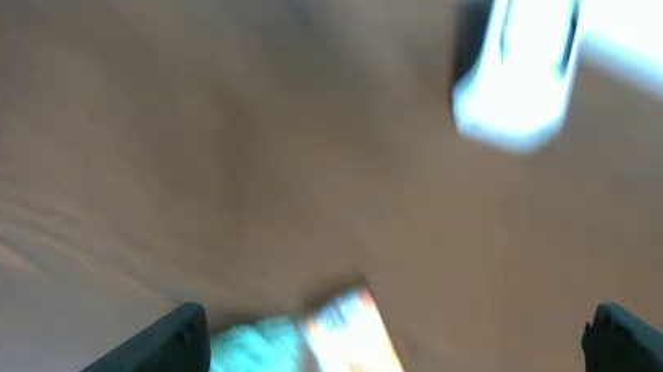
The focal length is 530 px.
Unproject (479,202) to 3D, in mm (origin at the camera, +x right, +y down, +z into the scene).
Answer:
(128, 15, 441)

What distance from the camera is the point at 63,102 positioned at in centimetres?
35.7

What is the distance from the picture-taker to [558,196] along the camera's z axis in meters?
0.47

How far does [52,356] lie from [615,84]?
21.58 inches

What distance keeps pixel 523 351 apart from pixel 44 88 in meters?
0.40

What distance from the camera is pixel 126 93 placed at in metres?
0.37

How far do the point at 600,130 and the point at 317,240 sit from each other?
324mm

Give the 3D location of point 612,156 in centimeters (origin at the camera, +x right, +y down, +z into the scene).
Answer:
(28.7, -3.0, 50.5)

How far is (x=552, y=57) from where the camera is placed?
417 mm

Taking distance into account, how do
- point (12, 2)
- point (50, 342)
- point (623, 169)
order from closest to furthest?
point (50, 342), point (12, 2), point (623, 169)

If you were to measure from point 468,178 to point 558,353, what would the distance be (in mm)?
166

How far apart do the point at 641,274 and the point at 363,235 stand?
0.29m

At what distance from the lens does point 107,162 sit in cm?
35.8

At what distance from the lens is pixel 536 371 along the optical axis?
0.42 metres

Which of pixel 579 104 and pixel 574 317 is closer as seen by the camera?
pixel 574 317

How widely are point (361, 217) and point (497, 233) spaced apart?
0.411 feet

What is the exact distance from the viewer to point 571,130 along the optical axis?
495mm

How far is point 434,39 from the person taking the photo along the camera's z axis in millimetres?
465

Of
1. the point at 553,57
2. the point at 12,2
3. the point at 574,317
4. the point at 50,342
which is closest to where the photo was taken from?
the point at 50,342

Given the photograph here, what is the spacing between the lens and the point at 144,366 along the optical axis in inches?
3.18

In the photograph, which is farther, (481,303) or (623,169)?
(623,169)

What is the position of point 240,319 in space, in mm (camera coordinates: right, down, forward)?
(-58, 87, 361)

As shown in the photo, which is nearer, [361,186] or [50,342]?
[50,342]
